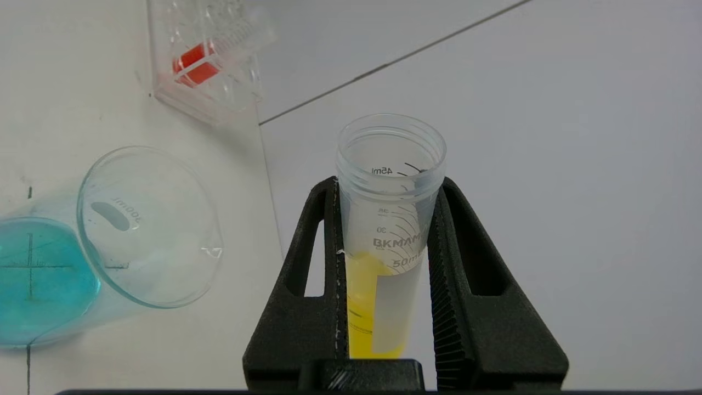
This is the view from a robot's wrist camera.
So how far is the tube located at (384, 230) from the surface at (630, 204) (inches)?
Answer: ~13 in
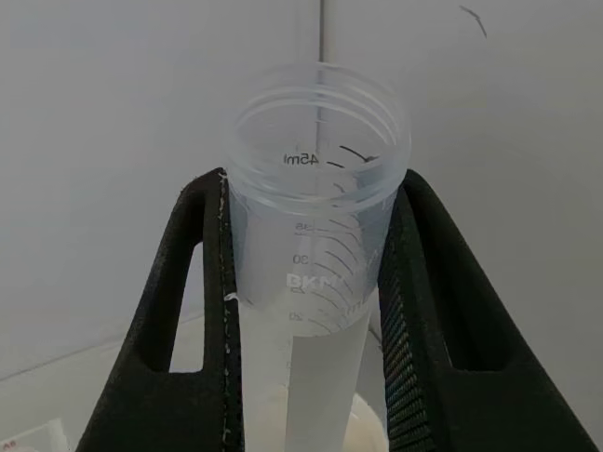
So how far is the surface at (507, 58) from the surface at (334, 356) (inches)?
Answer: ~5 in
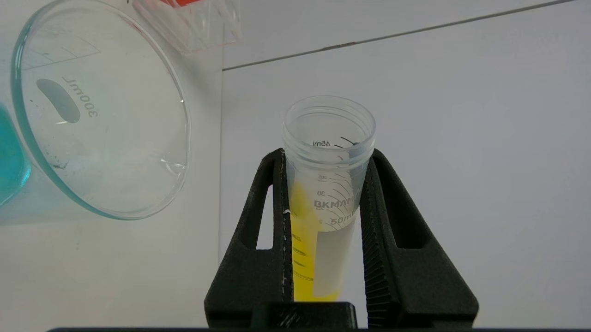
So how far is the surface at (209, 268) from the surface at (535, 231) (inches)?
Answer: ~14 in
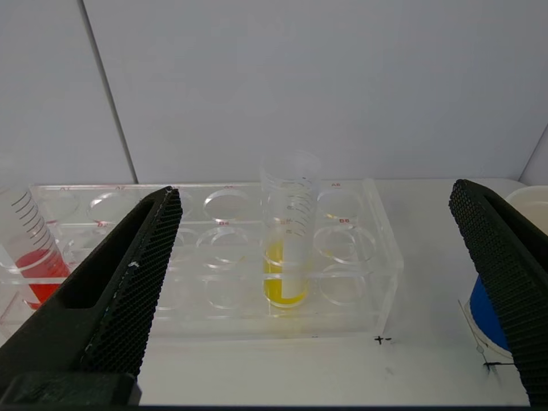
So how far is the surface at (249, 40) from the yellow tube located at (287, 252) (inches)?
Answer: ~7 in
